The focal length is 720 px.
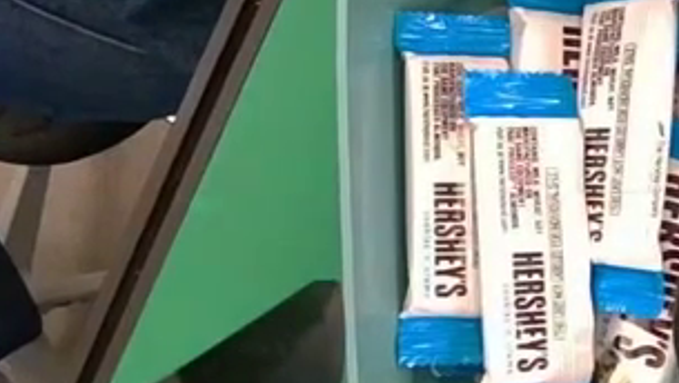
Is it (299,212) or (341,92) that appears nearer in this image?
(341,92)

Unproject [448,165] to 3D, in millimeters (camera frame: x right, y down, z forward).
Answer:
(30, -7, 193)

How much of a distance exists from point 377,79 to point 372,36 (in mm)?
11

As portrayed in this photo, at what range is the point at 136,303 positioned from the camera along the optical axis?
0.27 metres

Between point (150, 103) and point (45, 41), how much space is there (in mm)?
60

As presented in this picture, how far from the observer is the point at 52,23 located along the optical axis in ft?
1.27

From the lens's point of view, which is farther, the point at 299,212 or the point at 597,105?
the point at 299,212

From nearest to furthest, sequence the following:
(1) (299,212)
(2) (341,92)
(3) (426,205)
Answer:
(2) (341,92) < (3) (426,205) < (1) (299,212)

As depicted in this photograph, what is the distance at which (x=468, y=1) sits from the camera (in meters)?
0.21

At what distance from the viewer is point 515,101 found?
188 millimetres

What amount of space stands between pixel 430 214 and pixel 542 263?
1.27 inches

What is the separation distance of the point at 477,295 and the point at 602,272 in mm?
33

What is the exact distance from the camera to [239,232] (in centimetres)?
25.3

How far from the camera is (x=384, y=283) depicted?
188mm

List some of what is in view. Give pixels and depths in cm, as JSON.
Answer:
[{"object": "pale teal plastic tray", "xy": [375, 5], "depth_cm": 18.7}]

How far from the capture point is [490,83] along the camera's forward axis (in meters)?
0.19

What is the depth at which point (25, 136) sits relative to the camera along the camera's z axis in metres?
0.57

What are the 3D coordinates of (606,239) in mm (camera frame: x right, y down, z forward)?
(69, 12, 180)
